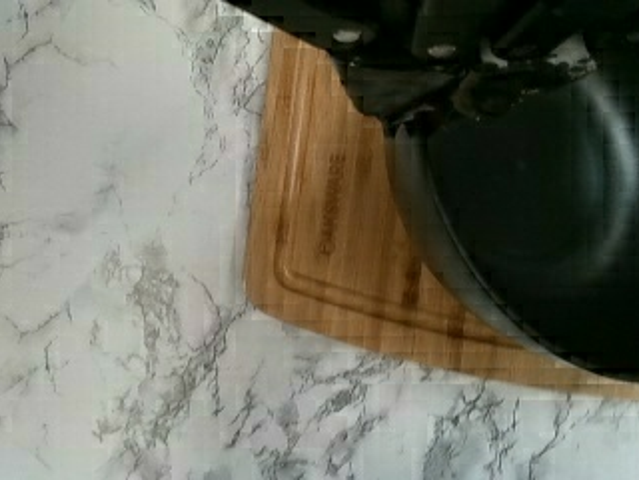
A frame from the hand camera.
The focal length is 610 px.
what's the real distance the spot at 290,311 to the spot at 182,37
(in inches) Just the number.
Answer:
6.5
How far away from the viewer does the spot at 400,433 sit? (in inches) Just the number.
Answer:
11.8
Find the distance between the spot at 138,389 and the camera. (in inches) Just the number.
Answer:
12.6
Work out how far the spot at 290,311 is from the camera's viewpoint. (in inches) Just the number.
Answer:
11.5
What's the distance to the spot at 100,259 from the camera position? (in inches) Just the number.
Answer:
13.1
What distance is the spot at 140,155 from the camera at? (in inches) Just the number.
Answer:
13.2
